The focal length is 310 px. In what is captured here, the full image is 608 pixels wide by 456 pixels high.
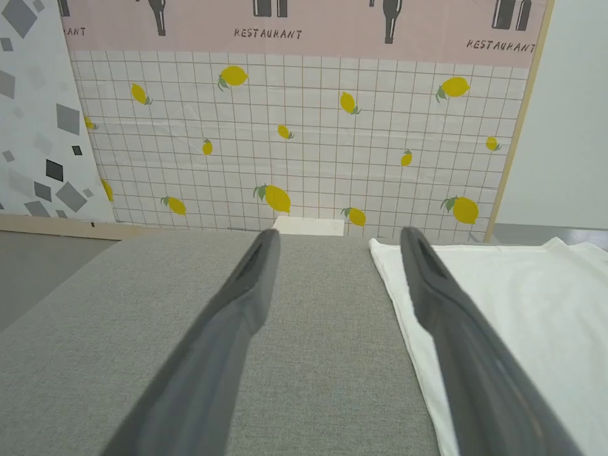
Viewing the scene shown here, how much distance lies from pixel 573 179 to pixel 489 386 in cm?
131.4

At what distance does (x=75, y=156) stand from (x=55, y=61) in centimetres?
28.4

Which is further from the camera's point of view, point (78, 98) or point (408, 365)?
point (78, 98)

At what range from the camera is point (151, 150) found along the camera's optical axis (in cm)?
98.5

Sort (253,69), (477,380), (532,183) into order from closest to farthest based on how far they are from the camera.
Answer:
(477,380) < (253,69) < (532,183)

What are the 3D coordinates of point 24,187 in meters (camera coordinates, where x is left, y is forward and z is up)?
(0.973, 1.114, 0.143)

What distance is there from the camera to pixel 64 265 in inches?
42.10

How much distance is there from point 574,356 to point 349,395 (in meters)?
0.21

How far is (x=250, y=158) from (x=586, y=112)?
1081 mm

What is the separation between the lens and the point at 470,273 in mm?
382

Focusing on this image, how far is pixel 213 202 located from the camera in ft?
3.43

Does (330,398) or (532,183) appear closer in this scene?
(330,398)

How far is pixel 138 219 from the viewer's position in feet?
3.69

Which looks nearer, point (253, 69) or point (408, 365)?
point (408, 365)

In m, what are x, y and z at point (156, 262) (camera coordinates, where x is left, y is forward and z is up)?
(0.202, 0.441, -0.047)

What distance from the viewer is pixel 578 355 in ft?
0.87

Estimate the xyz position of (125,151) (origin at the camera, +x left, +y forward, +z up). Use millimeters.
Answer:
(558, 999, 241)

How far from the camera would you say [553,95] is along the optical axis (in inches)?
34.77

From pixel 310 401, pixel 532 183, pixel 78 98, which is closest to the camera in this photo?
pixel 310 401

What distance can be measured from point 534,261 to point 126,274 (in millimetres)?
550

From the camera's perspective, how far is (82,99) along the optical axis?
0.93m

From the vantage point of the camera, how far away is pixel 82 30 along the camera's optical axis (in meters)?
0.83

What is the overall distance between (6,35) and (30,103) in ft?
0.61
